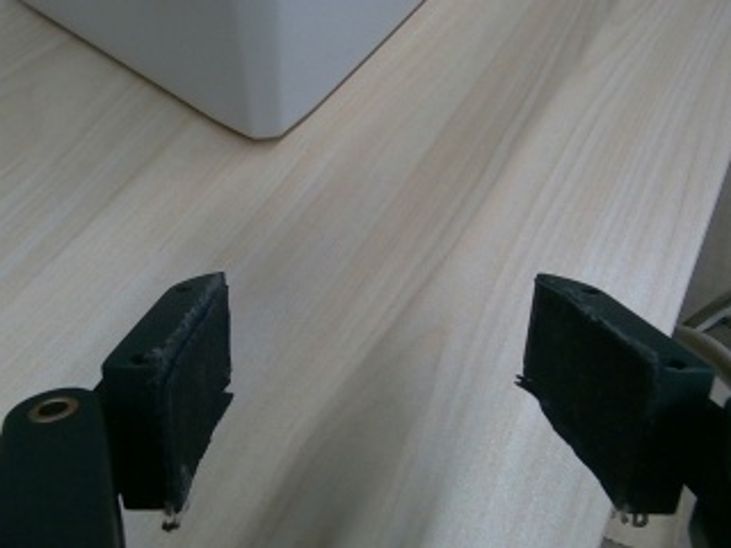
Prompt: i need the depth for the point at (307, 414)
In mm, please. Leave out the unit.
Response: 149

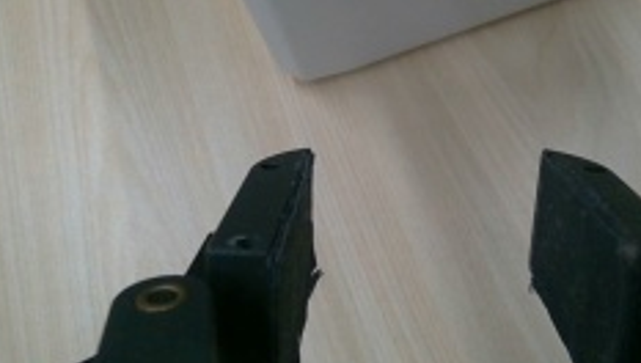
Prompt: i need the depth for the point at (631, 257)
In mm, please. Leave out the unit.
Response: 69

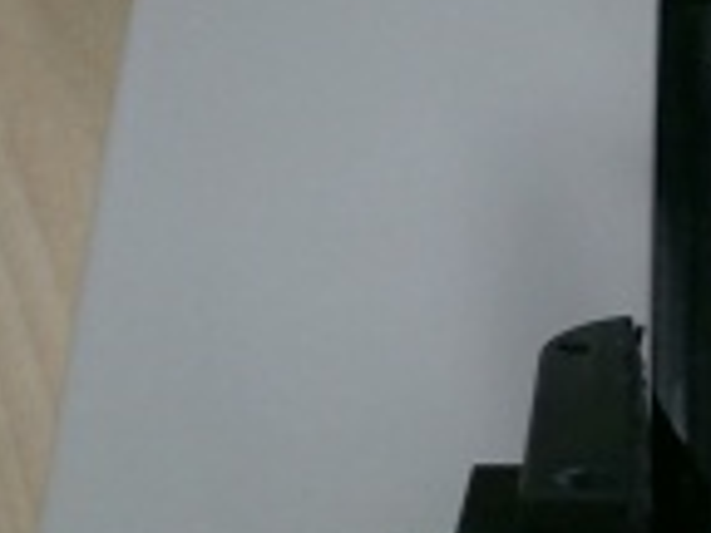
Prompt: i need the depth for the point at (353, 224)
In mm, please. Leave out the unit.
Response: 158

